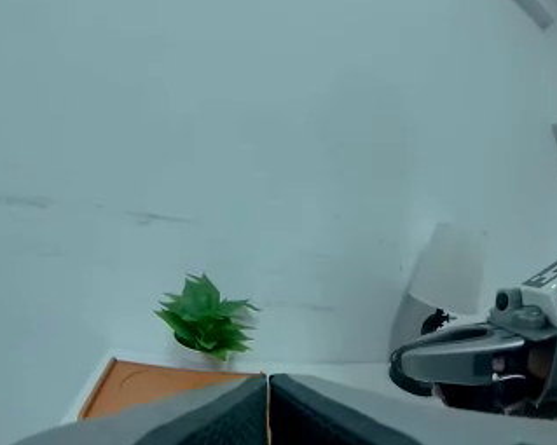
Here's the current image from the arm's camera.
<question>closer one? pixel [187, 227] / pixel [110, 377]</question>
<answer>pixel [110, 377]</answer>
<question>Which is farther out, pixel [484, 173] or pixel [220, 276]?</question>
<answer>pixel [484, 173]</answer>
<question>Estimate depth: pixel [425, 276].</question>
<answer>around 53.8 cm</answer>
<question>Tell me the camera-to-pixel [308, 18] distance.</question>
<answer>around 51.7 cm</answer>
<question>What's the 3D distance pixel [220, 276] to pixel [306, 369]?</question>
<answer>around 29.5 cm</answer>
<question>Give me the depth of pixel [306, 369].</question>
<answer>around 55.0 cm</answer>
